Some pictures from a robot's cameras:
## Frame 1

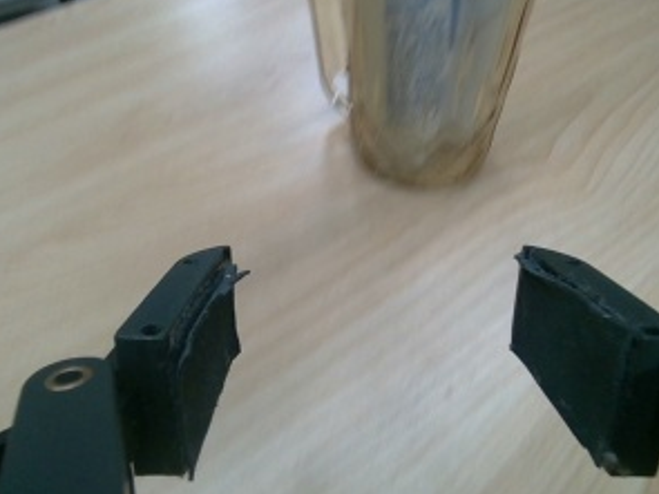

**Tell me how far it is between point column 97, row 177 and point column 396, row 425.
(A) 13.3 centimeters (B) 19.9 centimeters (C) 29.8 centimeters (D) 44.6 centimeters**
B

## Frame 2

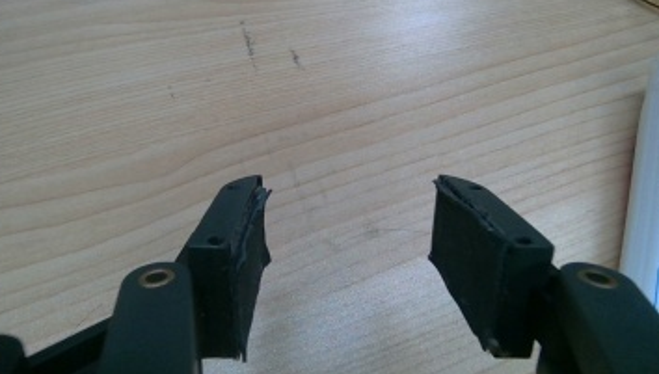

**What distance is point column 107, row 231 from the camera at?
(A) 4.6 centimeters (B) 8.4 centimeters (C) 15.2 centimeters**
C

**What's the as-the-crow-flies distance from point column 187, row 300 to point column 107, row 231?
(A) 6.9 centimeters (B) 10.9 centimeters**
B

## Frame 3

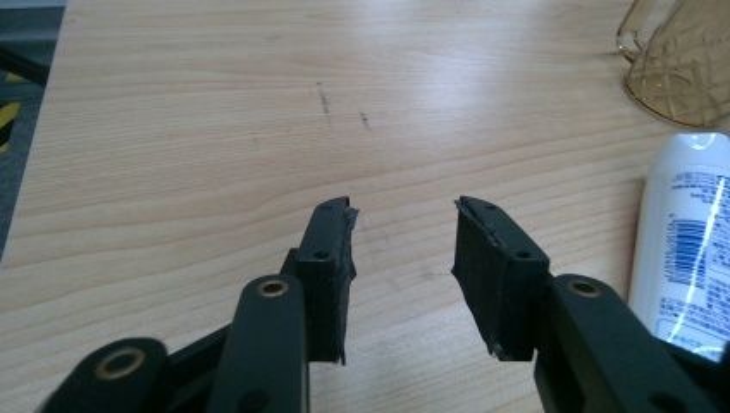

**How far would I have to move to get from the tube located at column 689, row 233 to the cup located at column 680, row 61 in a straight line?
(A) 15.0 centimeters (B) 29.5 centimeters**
A

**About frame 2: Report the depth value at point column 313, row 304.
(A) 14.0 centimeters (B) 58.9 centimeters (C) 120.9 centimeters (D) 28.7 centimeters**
A

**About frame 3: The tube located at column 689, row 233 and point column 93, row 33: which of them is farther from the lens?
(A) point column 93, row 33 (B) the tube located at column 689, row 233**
A

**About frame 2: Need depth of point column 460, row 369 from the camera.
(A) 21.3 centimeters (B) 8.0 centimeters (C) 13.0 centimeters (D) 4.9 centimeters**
C

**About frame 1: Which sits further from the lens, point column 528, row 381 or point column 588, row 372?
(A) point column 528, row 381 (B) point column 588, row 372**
A

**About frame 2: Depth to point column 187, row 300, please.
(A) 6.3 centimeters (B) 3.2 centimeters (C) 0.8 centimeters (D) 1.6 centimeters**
A

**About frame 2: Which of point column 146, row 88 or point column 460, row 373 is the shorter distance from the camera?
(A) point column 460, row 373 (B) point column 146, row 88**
A

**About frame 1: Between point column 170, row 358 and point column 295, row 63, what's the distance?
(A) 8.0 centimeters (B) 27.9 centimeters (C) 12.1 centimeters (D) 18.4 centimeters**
B

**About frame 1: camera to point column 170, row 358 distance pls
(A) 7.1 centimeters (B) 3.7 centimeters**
A

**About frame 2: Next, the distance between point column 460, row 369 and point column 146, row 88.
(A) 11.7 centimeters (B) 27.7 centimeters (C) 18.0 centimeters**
C

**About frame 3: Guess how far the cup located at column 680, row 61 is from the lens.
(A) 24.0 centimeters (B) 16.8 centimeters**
A

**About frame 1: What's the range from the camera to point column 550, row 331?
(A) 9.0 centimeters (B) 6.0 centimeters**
A

